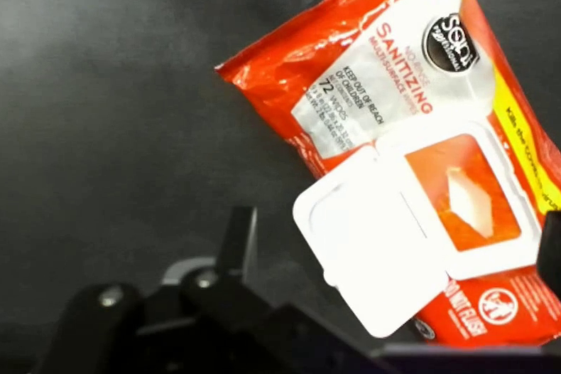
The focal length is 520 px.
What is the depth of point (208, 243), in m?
0.35
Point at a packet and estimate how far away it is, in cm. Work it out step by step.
Pixel: (377, 79)
Opposite edges: (302, 231), (532, 111)
Size in the image = √((532 − 302)² + (231 − 111)²) = 259 px
Actual size ≈ 15.7 cm
Distance = focal length × actual size / size in the image = 520 × 15.7 / 259 = 31.5 cm
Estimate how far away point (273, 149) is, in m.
0.34
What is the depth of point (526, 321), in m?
0.34
